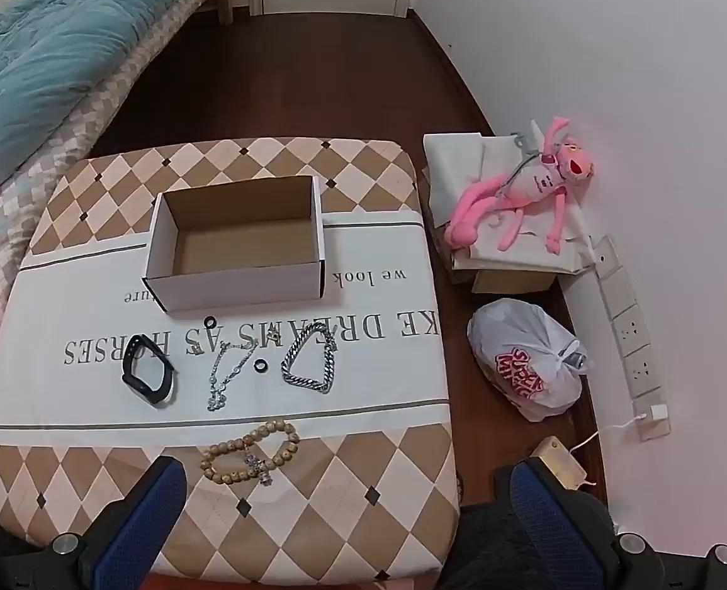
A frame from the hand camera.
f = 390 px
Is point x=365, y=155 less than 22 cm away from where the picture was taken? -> no
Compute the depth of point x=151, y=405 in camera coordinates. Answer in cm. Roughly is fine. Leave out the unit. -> 34
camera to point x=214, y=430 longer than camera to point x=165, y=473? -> yes
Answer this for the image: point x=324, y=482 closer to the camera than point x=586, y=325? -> yes
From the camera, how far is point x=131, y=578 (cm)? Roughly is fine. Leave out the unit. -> 6
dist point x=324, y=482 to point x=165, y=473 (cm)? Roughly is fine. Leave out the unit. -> 27
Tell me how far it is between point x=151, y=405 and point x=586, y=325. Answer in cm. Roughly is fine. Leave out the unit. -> 89
